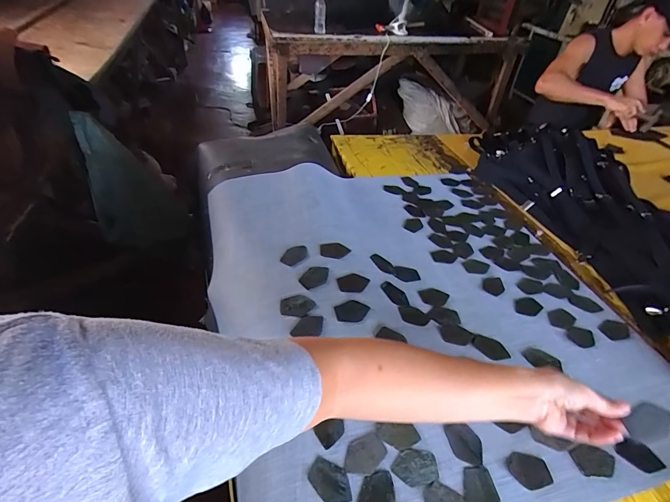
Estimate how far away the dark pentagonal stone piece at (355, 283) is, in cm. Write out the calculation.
Opposite edges: (336, 280), (369, 281)
Real size: about 5.5 cm
Apparent size = sqrt((369 - 336)^2 + (281 - 280)^2) = 33 px
Focal length: about 360 px
Depth = focal length * real size / apparent size = 360 * 5.5 / 33 = 60.0 cm
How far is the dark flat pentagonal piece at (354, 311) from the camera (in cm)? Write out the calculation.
Opposite edges: (334, 308), (369, 310)
Real size: about 5.5 cm
Apparent size = sqrt((369 - 334)^2 + (310 - 308)^2) = 35 px
Depth = focal length * real size / apparent size = 360 * 5.5 / 35 = 56.6 cm
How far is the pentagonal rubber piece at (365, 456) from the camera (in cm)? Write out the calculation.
Opposite edges: (345, 453), (387, 453)
Real size: about 5.0 cm
Apparent size = 387 - 345 = 42 px
Depth = focal length * real size / apparent size = 360 * 5.0 / 42 = 42.9 cm
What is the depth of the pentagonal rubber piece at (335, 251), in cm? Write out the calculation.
Opposite edges: (319, 250), (350, 250)
Real size: about 5.6 cm
Apparent size = 350 - 319 = 31 px
Depth = focal length * real size / apparent size = 360 * 5.6 / 31 = 65.0 cm
